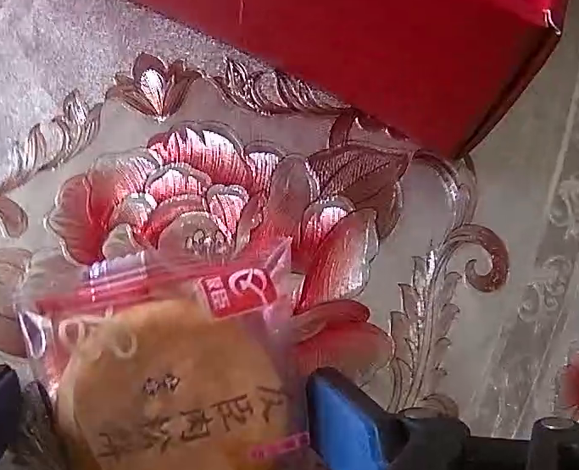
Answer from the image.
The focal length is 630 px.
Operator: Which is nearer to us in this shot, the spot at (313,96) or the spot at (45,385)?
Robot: spot at (45,385)
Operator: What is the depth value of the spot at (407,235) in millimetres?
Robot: 186
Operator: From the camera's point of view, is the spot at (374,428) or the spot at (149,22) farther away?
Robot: spot at (149,22)
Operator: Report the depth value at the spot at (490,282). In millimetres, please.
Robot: 184
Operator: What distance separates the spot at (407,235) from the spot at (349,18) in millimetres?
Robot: 65
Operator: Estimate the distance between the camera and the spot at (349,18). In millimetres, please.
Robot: 164
